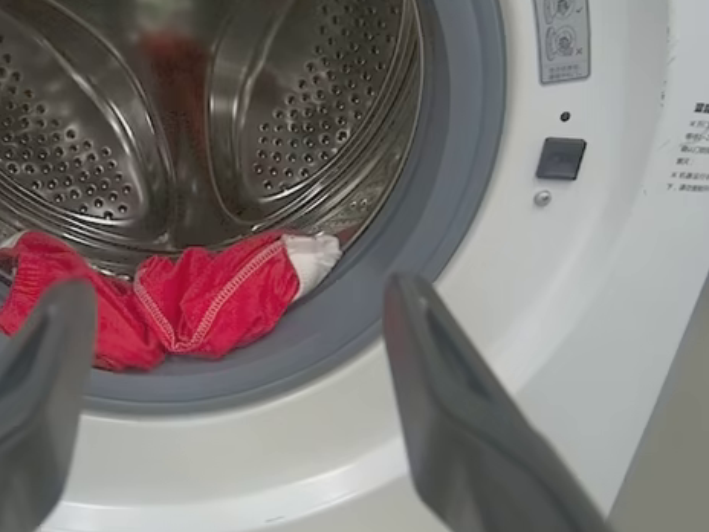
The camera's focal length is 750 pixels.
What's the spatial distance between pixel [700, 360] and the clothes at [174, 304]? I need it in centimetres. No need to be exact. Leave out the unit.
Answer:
99
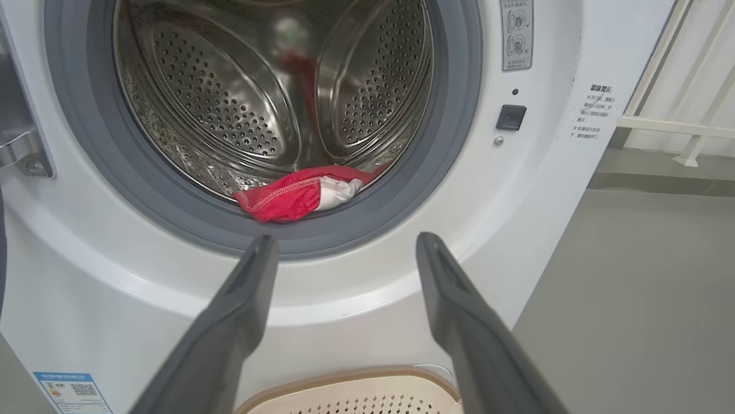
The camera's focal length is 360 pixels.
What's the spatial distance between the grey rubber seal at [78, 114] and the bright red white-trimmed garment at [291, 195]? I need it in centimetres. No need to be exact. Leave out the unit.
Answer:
20
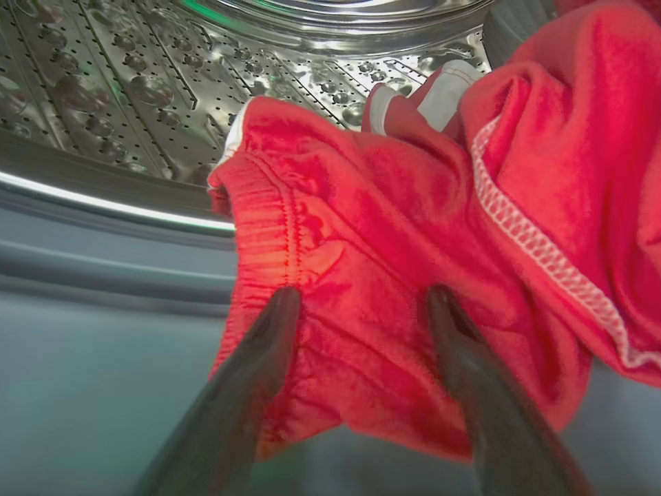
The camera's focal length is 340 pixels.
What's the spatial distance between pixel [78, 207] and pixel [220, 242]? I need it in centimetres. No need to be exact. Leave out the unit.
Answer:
5
